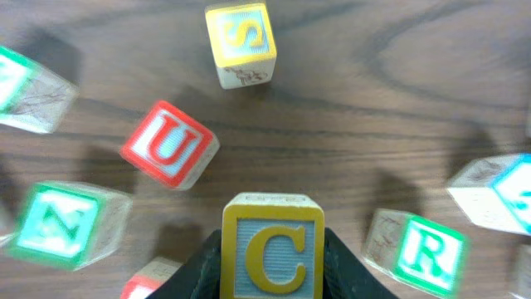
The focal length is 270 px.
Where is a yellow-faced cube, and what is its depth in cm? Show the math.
Pixel: (241, 32)
Edge pixels: (212, 49), (272, 37)
Size in the image = √((272 - 212)² + (49 - 37)²) = 61 px
Real size ≈ 2.9 cm
Depth = focal length · real size / size in the image = 270 · 2.9 / 61 = 12.8 cm
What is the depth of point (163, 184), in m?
0.15
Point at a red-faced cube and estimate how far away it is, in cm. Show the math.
Pixel: (172, 146)
Edge pixels: (151, 175), (190, 117)
Size in the image = √((190 - 151)² + (175 - 117)²) = 70 px
Real size ≈ 3.1 cm
Depth = focal length · real size / size in the image = 270 · 3.1 / 70 = 12.0 cm
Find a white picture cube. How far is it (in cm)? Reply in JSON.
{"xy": [489, 188], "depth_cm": 13.1}
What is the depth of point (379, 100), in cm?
16.4
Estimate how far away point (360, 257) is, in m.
0.15
